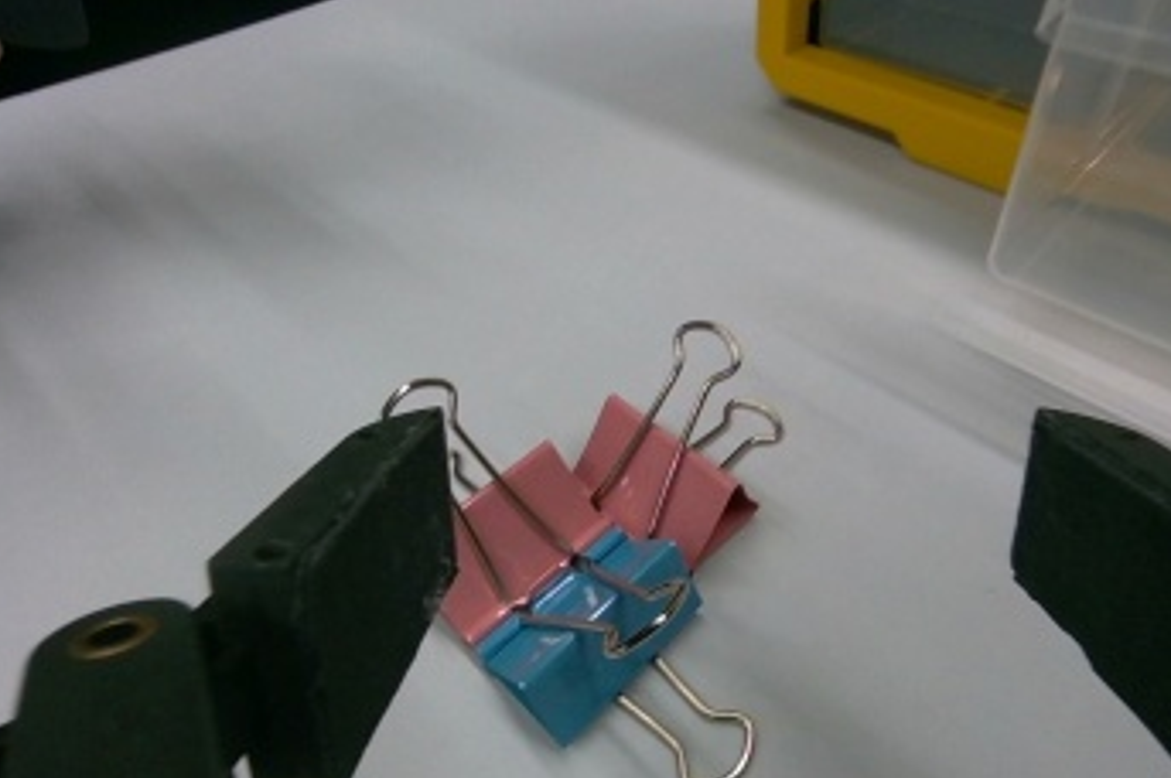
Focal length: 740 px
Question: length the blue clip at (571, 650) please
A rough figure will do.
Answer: My estimate is 45 mm.

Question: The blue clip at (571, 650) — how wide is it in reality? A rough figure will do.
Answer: The blue clip at (571, 650): about 27 mm.

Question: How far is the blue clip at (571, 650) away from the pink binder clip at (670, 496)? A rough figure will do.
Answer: roughly 41 mm

